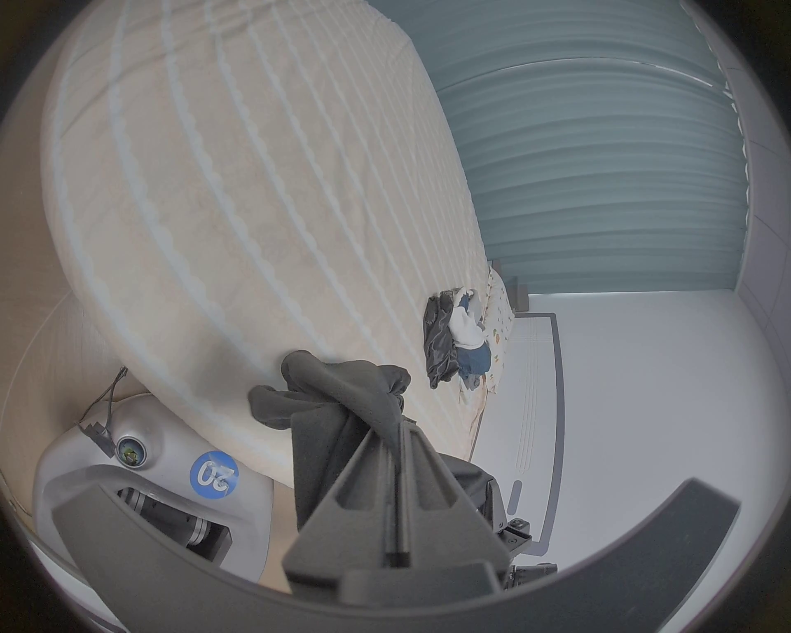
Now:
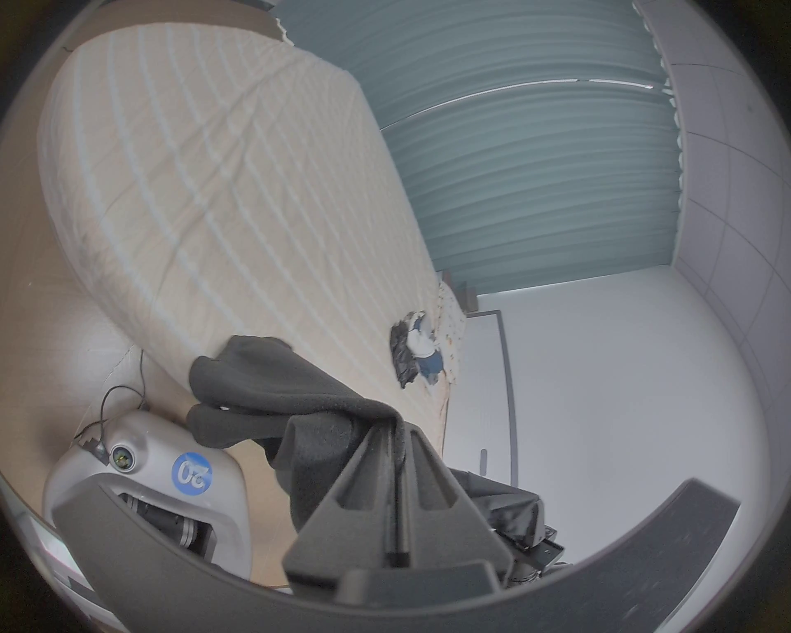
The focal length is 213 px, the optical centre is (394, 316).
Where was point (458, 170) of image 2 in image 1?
[518, 144]
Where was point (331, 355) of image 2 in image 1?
[321, 304]
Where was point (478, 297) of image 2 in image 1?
[530, 296]
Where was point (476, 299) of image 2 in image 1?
[527, 298]
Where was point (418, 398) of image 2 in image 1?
[449, 404]
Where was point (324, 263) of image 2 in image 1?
[335, 165]
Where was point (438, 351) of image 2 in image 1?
[486, 345]
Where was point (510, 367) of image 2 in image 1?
[563, 381]
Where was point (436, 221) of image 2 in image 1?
[489, 201]
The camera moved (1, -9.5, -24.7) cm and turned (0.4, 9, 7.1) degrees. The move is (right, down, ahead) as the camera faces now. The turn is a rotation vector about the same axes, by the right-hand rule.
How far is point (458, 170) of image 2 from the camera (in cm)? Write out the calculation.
Match in image 1: (518, 144)
Lens distortion: too large to triangulate
Estimated depth ~ 138.5 cm
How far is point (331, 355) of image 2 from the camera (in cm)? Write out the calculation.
Match in image 1: (321, 304)
Lens distortion: small
Corrected for the turn = (321, 304) rotated by (-0.4, -9, -7.1) degrees = (280, 317)
Parallax in x = 280 - 331 = -51 px
Pixels from centre = 280 - 394 = -114 px
Depth = (focal length * move right - pixels from centre * move ahead) / parallax = (213 * 1 - (-114) * (-24.7)) / (-51) = (213 - 2815.8) / (-51) = -2602.8 / (-51) = 51.0 cm
